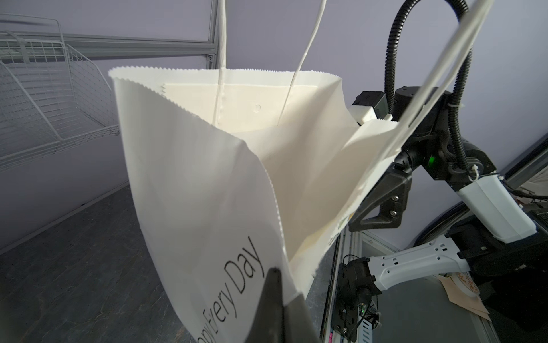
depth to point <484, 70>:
19 in
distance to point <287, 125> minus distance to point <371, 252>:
-21 in
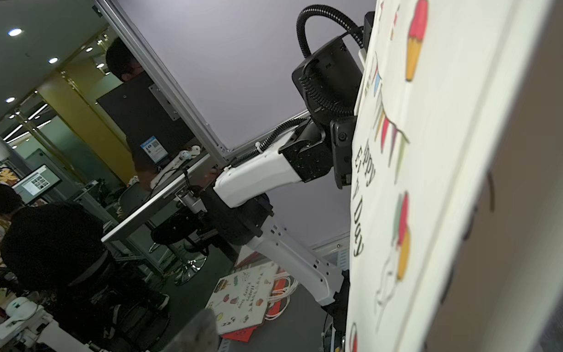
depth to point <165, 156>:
39 in
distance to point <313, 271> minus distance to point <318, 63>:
12 in
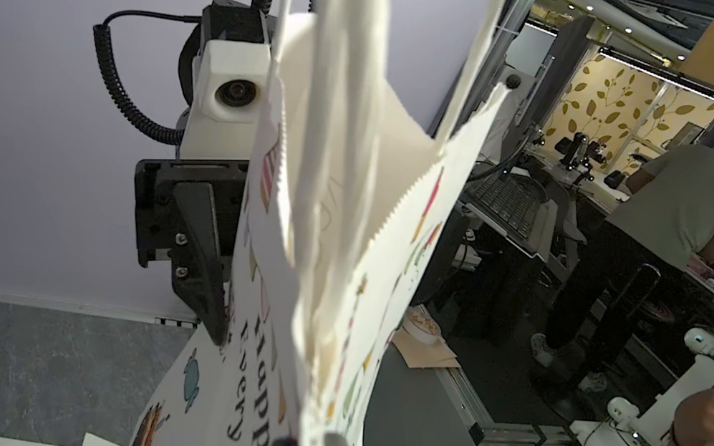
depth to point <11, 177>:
25 in
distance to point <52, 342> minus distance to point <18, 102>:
4 in
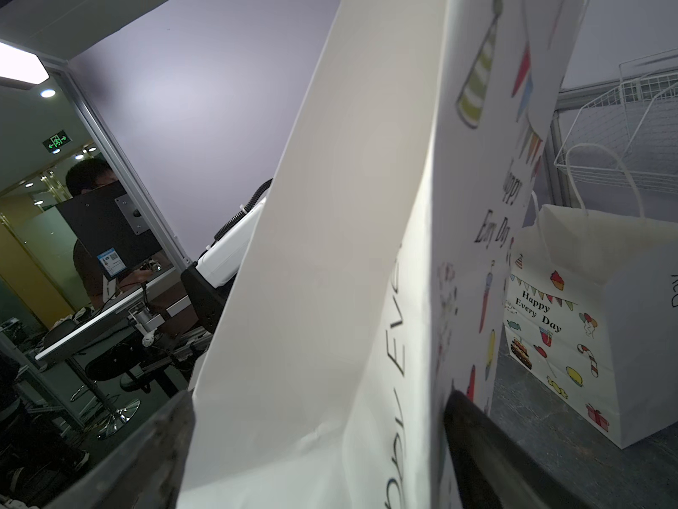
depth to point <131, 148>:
26 in
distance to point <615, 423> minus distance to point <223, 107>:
-9 in
